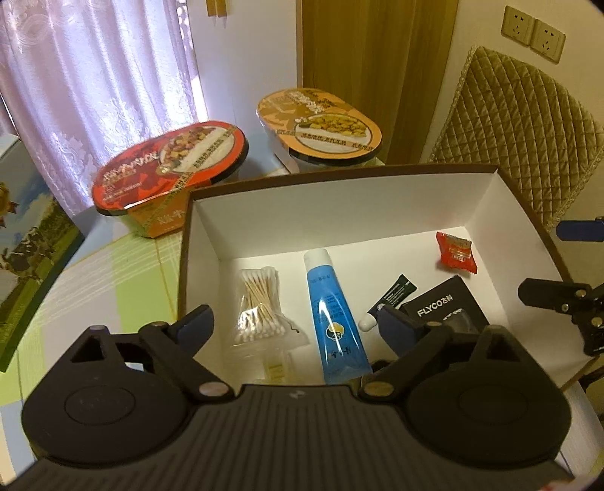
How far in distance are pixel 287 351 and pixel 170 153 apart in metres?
0.258

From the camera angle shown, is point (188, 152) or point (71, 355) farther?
point (188, 152)

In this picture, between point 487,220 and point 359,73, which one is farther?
point 359,73

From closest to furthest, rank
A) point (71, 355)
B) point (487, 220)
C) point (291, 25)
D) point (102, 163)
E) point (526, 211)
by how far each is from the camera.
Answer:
1. point (71, 355)
2. point (526, 211)
3. point (487, 220)
4. point (291, 25)
5. point (102, 163)

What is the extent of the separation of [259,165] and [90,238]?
0.937 ft

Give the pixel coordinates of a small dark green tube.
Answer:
(392, 298)

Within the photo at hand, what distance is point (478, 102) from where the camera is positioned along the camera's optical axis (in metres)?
0.527

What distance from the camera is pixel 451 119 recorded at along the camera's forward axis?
62.0cm

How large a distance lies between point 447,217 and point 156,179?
346 mm

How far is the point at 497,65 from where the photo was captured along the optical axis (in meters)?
0.431

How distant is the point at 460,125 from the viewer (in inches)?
23.90

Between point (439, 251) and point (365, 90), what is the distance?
40.5 centimetres

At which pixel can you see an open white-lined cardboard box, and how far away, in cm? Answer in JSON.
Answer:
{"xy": [339, 181], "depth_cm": 24.5}

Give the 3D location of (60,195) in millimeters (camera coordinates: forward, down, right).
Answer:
(796, -183, -924)

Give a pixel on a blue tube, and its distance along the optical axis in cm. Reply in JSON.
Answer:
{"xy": [332, 313], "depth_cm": 26.0}

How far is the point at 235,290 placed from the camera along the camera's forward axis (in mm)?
296

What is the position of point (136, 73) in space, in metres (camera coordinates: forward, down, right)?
(0.809, -0.647, -0.621)

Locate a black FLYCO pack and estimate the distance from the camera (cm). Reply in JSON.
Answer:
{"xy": [441, 306], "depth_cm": 23.4}

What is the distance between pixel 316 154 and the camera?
0.295 metres

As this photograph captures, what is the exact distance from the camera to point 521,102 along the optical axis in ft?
1.409

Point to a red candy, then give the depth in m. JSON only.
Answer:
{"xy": [455, 253], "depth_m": 0.283}

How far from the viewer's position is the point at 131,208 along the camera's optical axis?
26.0cm

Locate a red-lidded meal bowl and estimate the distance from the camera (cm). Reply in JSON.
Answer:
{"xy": [170, 170], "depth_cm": 28.5}
